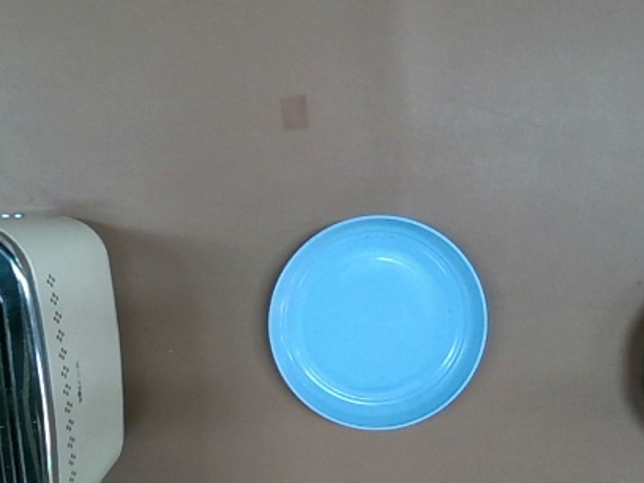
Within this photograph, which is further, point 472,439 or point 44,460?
point 472,439

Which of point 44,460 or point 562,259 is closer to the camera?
point 44,460

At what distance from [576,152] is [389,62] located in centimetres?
19.1

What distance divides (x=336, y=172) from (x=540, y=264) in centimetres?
20.9

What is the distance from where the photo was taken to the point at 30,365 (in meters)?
0.391

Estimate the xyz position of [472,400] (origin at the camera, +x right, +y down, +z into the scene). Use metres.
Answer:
(0.145, 0.153, 0.585)

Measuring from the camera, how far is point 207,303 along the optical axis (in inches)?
22.46

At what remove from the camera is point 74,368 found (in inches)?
17.31

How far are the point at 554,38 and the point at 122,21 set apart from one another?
1.273 ft

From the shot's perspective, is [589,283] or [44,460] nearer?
[44,460]

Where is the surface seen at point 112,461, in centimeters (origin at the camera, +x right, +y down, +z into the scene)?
(-19.2, 20.2, 53.8)

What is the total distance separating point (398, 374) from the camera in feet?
1.883

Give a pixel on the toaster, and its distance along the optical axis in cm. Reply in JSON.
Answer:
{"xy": [71, 357], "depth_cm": 43.5}

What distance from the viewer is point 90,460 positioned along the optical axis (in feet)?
1.515

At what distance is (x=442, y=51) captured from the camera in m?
0.566

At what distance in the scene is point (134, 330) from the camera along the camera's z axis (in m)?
0.569

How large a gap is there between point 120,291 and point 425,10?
1.239ft

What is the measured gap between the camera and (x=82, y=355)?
45.6 centimetres
